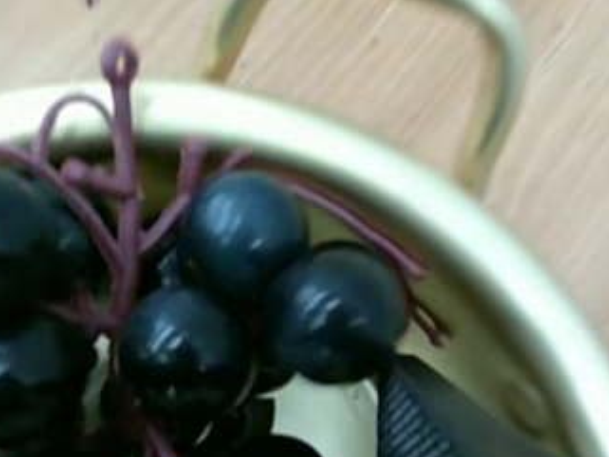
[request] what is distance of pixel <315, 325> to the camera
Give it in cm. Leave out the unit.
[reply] 10.3
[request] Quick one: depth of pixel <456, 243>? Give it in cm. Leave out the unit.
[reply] 12.5
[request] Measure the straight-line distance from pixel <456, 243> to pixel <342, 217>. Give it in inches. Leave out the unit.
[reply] 0.8
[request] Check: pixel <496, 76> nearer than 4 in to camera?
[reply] no
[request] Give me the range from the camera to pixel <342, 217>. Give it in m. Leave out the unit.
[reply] 0.126
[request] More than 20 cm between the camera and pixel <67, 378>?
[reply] no
